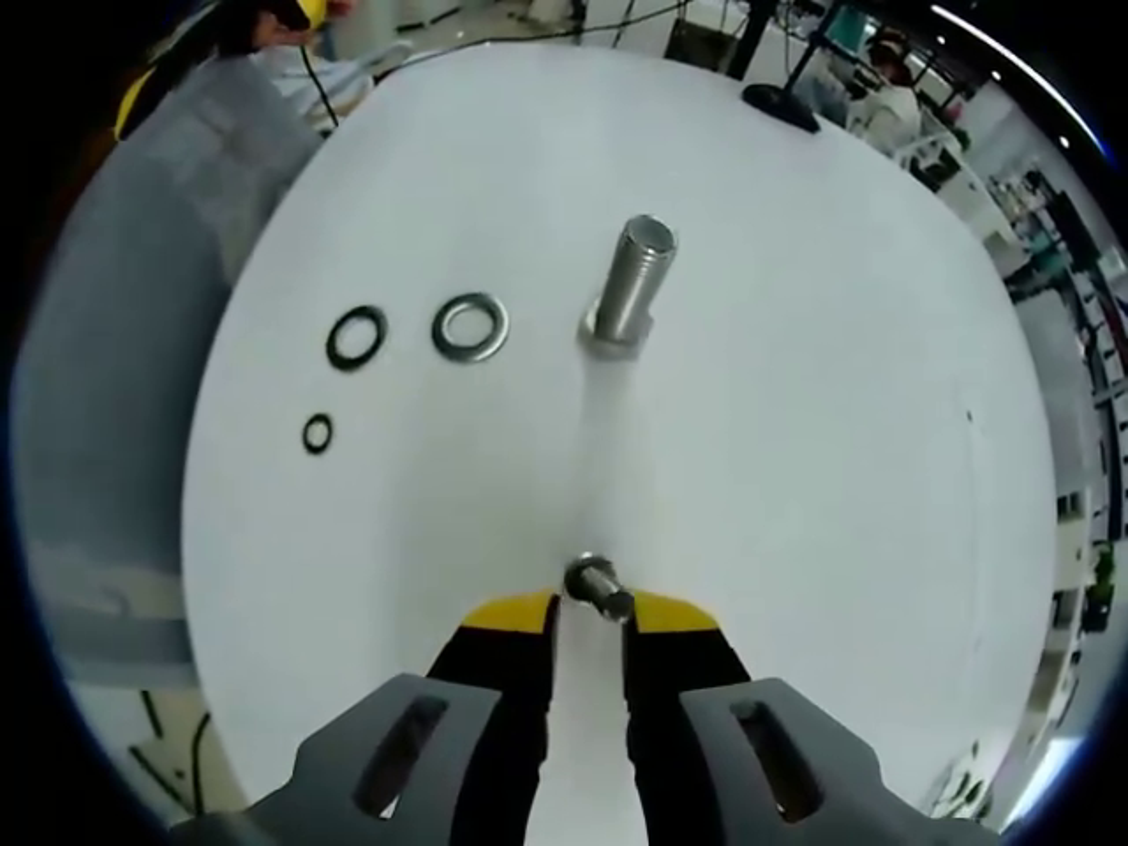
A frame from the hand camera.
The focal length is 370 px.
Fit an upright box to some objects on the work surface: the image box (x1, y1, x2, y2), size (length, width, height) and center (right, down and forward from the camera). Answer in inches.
large silver bolt: [580, 215, 677, 360]; [0.9, 0.8, 2.6]; [0.9, -1.8, 5.3] in

